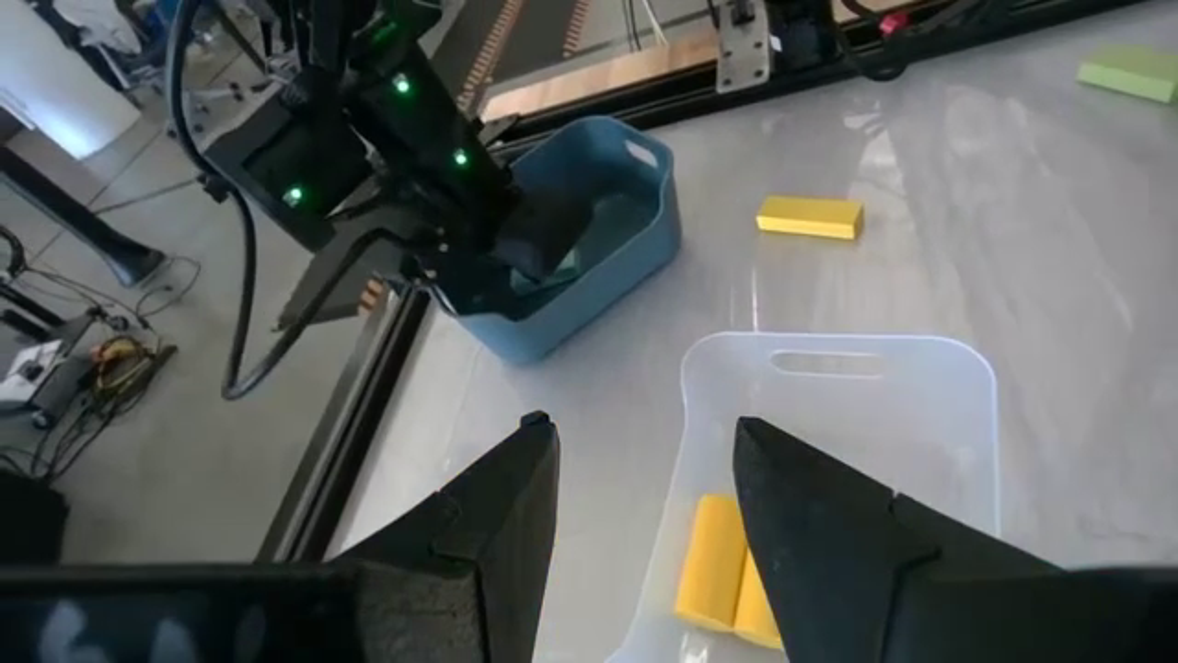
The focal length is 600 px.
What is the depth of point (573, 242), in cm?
37.9
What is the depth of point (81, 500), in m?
2.183
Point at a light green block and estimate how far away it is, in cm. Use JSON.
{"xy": [1134, 70], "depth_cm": 40.4}
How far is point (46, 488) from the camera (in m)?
2.195
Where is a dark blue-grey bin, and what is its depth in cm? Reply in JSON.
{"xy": [602, 162], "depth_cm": 53.1}
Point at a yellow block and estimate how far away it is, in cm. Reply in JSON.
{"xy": [823, 218], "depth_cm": 43.1}
